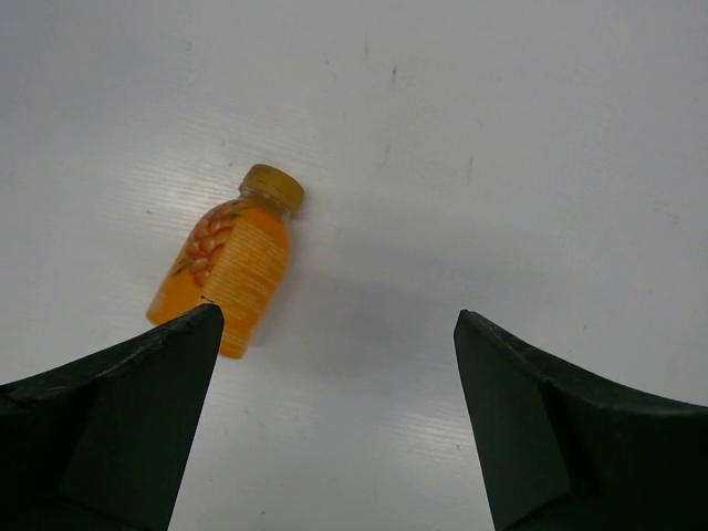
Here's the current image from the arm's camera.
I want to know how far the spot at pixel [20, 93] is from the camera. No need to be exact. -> about 0.28 m
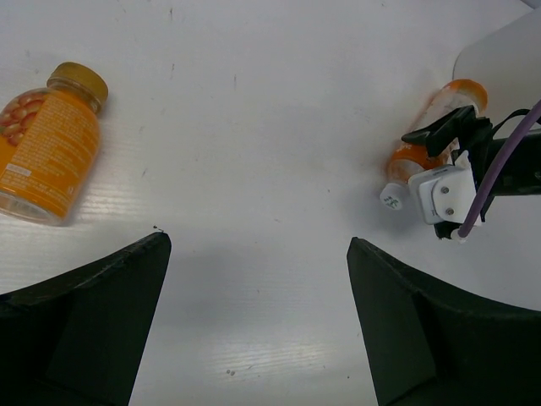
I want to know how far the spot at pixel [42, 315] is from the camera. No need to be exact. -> about 0.07 m
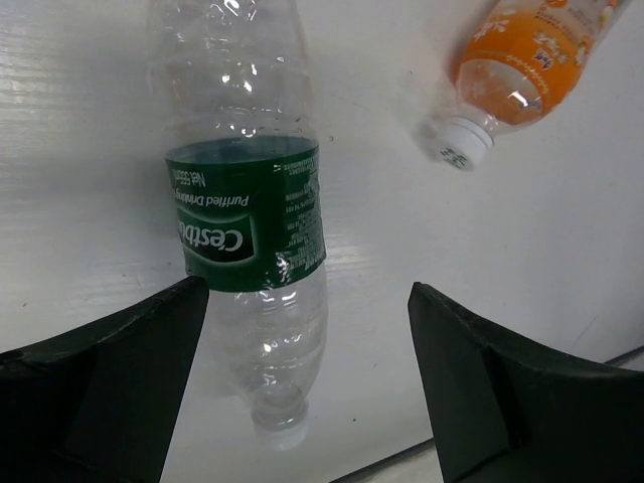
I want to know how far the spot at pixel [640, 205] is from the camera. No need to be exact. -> about 0.42 m
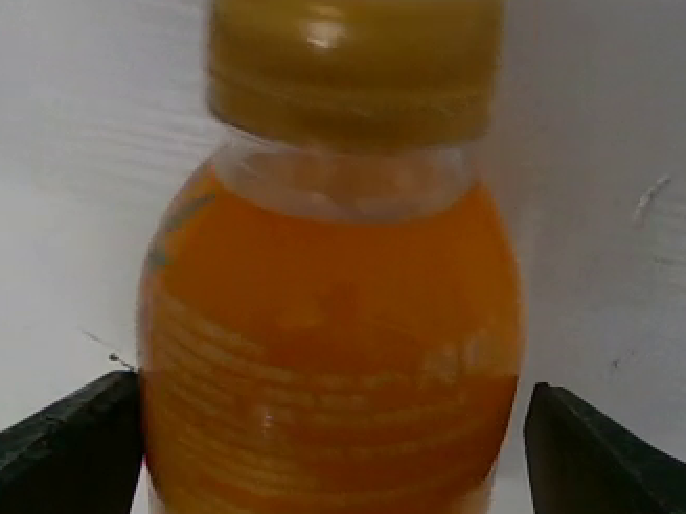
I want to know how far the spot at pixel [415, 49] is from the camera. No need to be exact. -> about 0.12 m
